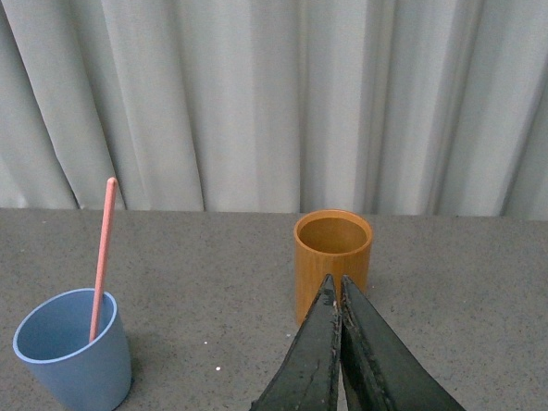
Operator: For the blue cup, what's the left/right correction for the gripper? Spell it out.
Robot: Eighteen centimetres left
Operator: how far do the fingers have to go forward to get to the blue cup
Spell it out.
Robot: Eleven centimetres
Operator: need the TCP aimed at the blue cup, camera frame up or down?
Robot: Down
